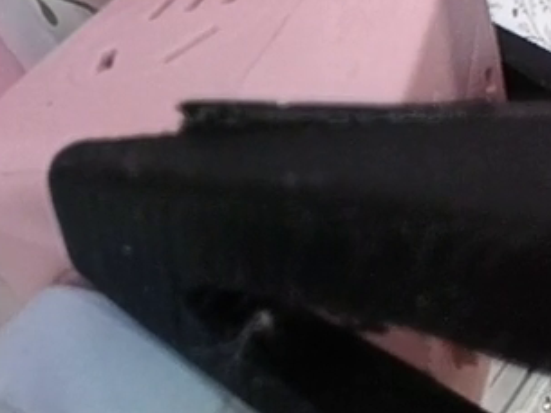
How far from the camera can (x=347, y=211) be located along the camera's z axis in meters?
0.033

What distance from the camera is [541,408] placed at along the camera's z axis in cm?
37.7

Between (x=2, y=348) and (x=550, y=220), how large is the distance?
5.5 centimetres

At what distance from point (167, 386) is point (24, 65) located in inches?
3.55

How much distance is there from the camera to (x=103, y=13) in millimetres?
90

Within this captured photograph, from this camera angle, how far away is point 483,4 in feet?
0.249

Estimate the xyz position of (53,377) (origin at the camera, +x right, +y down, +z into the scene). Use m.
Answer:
(-0.021, 0.017, 0.055)

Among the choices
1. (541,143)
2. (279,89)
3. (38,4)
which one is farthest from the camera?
(38,4)

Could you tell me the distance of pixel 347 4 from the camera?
0.060 meters

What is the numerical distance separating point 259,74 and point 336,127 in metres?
0.021

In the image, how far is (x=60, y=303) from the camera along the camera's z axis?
0.060 meters

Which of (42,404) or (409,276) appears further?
(42,404)

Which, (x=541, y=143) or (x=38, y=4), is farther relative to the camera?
(x=38, y=4)

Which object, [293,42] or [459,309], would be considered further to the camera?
[293,42]

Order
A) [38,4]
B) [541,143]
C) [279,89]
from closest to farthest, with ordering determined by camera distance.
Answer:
[541,143] < [279,89] < [38,4]

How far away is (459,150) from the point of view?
0.104 ft

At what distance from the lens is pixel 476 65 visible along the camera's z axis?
0.239ft

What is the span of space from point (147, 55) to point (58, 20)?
0.103 meters

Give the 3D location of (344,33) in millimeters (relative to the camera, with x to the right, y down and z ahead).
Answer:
(7, -16, 56)

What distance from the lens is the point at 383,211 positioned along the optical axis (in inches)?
1.25

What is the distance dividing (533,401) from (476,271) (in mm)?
393

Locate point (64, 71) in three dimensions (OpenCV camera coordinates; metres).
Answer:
(-0.028, -0.018, 0.076)
